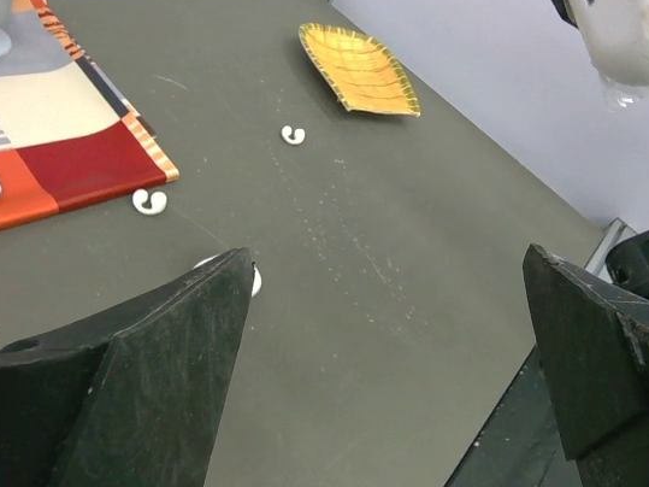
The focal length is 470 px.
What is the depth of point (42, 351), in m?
0.070
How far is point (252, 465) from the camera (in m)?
0.317
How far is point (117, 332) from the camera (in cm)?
8.3
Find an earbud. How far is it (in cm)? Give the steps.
Pixel: (158, 200)
Endpoints: (133, 202), (166, 202)
Size in the image = 166 − 133 = 33 px
True size ≈ 2.8 cm
Depth = focal length × true size ÷ size in the image = 470 × 2.8 ÷ 33 = 39.9 cm
